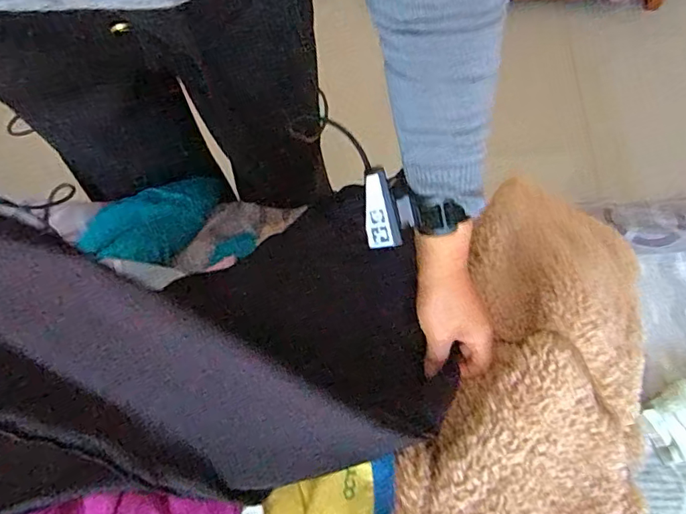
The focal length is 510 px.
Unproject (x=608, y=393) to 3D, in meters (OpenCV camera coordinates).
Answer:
(0.239, 0.123, 0.433)

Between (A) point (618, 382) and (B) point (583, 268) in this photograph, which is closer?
(A) point (618, 382)

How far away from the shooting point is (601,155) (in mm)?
1332

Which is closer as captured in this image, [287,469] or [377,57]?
[287,469]

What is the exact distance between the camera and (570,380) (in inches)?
16.35

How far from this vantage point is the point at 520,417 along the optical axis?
1.333 feet

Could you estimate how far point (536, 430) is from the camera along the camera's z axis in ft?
1.33

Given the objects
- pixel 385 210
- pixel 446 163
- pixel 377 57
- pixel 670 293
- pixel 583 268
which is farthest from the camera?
pixel 377 57

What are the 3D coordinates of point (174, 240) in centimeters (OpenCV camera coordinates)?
(-22.0, -2.2, 69.5)

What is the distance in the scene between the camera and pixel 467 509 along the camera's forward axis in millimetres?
390

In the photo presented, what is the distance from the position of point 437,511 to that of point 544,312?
199mm

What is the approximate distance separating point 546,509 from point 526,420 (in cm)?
7.2

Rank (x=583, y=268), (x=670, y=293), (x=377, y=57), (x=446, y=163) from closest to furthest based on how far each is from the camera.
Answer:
(x=446, y=163), (x=583, y=268), (x=670, y=293), (x=377, y=57)

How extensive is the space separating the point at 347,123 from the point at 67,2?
0.67 meters

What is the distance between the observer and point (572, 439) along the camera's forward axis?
411mm

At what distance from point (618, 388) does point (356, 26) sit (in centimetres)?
65.0

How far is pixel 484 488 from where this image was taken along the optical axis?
15.48 inches

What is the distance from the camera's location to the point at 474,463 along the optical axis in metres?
0.40

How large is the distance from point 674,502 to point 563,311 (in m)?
0.28

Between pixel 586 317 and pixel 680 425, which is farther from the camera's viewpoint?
pixel 680 425

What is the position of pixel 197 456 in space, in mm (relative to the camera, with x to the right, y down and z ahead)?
(-107, 150, 392)

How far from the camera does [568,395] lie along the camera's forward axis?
0.41m

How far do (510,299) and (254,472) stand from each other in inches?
11.42
